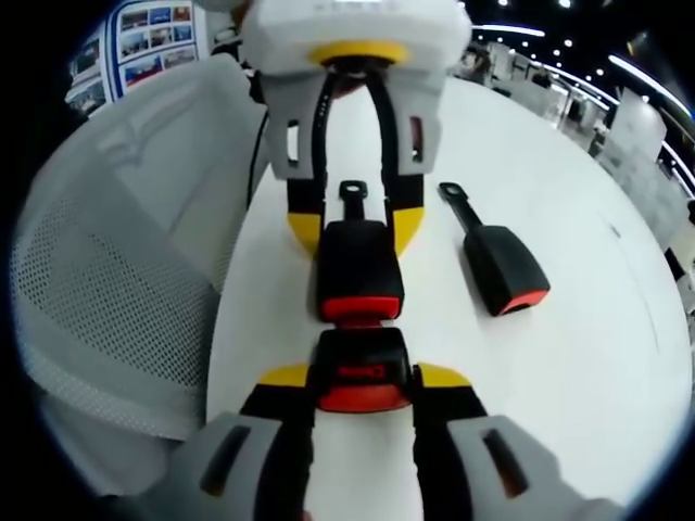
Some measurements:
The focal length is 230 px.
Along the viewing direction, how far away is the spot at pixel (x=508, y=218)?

20.9 centimeters

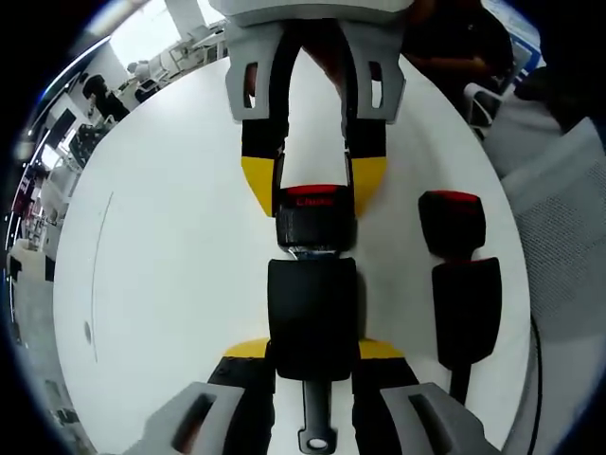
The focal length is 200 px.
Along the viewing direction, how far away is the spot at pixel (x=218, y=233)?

15.6 centimeters

